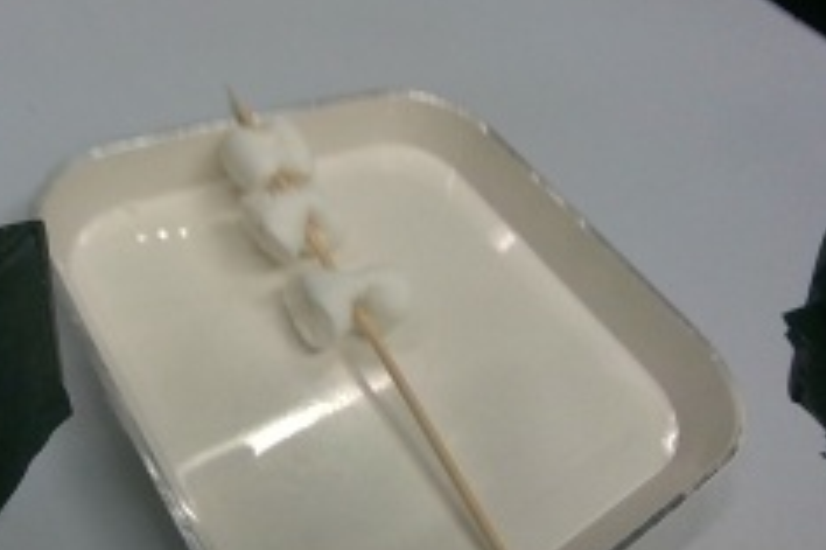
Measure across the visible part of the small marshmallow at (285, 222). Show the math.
Real span ≈ 2.1 cm
Opposite edges: (253, 234), (326, 208)
Span in pixels = √((326 - 253)² + (234 - 208)²) = 77 px
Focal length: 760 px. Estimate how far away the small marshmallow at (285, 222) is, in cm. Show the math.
Distance from the camera = focal length · real span / span in pixels = 760 · 2.1 / 77 = 20.7 cm
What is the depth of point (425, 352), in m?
0.206
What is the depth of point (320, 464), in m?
0.175
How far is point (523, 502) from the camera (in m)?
0.181
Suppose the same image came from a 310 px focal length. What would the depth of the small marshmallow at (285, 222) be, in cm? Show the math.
Distance from the camera = focal length · real span / span in pixels = 310 · 2.1 / 77 = 8.5 cm
